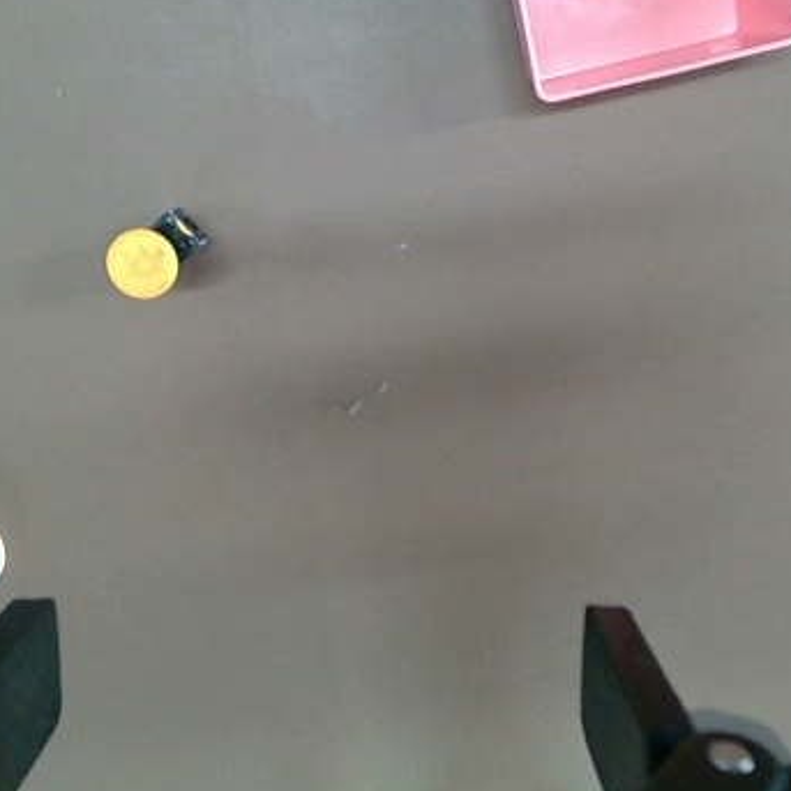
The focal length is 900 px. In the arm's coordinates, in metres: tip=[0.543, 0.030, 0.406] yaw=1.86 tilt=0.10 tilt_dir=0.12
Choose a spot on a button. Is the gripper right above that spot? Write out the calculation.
Button: pixel (144, 257)
Going straight down, the gripper lands at: (375, 261)
Gap right in the picture ~ -0.125 m
Gap up in the picture ~ 0.016 m
Picture right, in the arm's axes = (cos(yaw), sin(yaw)) = (cos(1.86), sin(1.86)) = (-0.285, 0.958)
Picture up, in the arm's axes = (-sin(yaw), cos(yaw)) = (-0.958, -0.285)
Move = gap right * picture right + gap up * picture up = -0.125 * (-0.285, 0.958) + 0.016 * (-0.958, -0.285) = (0.020, -0.124) m
New position = tip + move = (0.543, 0.030) + (0.020, -0.124) = (0.563, -0.094) m
Distance to move = sqrt(0.020**2 + (-0.124)**2) = 0.126 m
Lined up (within 0.02 m)? 0.126 >= 0.02, so no
